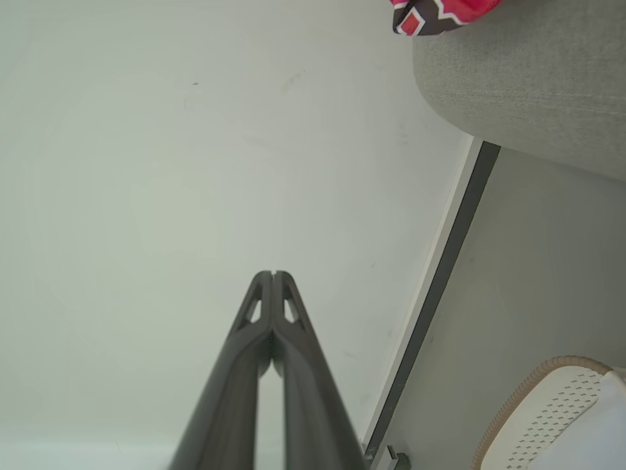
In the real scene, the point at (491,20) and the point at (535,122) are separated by 0.08 metres, point to point.
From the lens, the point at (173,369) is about 0.80 metres away.
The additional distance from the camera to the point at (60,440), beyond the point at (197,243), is 0.18 metres.
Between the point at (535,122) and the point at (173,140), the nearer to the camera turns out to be the point at (535,122).
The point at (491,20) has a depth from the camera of 0.24 metres.
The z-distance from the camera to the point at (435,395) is 0.81 metres.
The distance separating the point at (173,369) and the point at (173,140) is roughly 0.60 metres.
